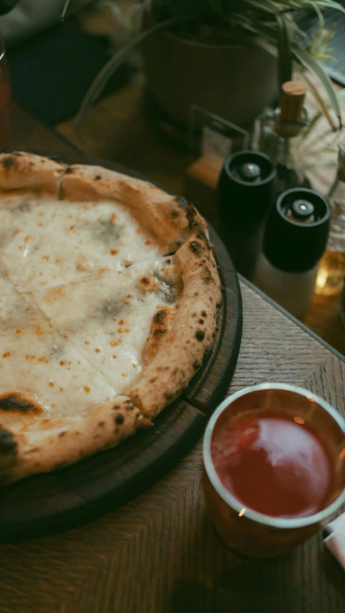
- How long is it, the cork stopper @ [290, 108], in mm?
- Around 52 mm
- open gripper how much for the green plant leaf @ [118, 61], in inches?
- Around 0.5 in
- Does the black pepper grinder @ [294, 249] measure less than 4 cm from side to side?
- No
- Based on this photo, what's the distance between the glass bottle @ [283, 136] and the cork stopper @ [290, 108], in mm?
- Around 40 mm
